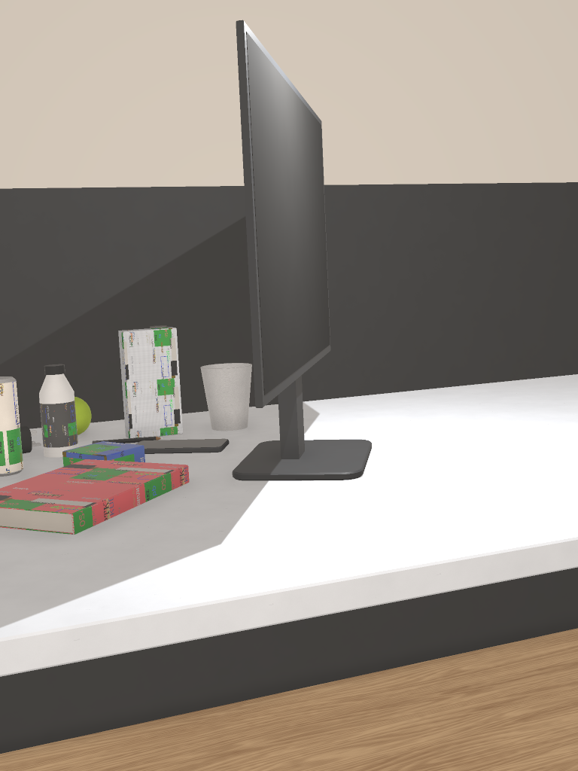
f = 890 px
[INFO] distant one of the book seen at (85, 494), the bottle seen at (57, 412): the bottle
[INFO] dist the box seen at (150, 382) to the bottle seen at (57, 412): 0.2 m
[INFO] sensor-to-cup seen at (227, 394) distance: 1.5 m
